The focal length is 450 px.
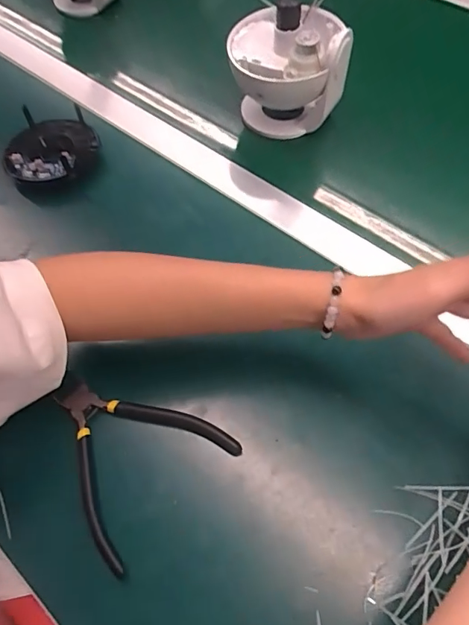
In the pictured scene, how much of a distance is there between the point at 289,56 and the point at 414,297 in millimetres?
313

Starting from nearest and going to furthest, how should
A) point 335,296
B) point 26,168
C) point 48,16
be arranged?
point 335,296, point 26,168, point 48,16

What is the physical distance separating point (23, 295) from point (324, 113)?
0.371 meters

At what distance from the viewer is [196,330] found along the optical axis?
312mm

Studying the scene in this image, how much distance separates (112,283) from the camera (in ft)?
0.962

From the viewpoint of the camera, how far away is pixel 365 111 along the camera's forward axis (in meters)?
0.708

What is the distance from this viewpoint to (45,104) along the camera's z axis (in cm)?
59.3

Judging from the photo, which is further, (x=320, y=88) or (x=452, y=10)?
(x=452, y=10)

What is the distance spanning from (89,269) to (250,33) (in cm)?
35.8

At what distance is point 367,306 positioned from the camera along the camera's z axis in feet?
0.867

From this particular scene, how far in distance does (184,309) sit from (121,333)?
0.052 metres

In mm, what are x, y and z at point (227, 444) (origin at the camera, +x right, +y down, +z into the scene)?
(-6, 97, 326)

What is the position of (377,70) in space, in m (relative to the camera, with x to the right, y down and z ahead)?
(0.199, -0.338, 0.667)

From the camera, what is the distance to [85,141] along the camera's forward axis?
1.600ft

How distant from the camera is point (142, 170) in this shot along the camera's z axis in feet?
1.597

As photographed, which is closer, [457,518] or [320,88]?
[457,518]

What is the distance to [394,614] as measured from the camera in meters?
0.276

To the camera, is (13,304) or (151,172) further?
(151,172)

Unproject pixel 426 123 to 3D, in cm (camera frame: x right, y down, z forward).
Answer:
(29.2, -28.7, 72.4)

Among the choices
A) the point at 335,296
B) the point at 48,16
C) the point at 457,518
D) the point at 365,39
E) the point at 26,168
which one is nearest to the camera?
the point at 335,296

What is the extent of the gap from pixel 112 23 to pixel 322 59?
0.399m

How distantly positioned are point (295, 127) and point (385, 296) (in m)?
0.318

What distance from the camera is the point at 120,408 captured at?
342mm
